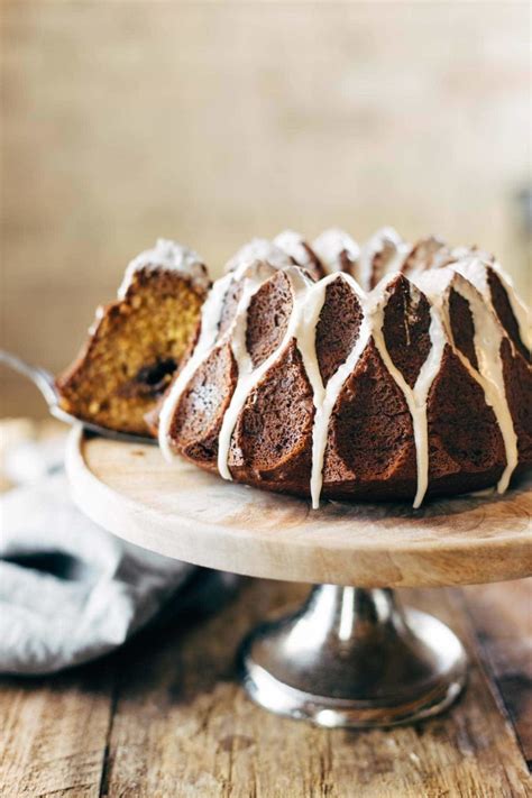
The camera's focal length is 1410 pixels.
Operator: how long the metal pedestal stand base in real life
Use m.
Robot: 0.130m
Operator: Quick one: depth of the metal pedestal stand base, in m?
Robot: 0.803m
